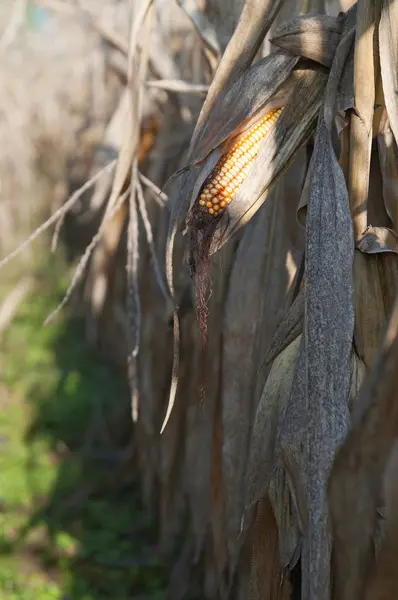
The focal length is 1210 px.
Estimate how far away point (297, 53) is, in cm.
122.9
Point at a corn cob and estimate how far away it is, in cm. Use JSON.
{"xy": [234, 167], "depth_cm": 120.6}
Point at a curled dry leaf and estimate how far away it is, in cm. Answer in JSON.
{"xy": [269, 423], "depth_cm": 127.2}
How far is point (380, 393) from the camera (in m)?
1.012
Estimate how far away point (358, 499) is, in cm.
104.1
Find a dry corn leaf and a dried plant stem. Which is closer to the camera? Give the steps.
Dry corn leaf: pixel (321, 343), depth ≈ 116.6 cm
Dried plant stem: pixel (133, 299), depth ≈ 158.2 cm
Comparison: 116.6 < 158.2
Closer: dry corn leaf
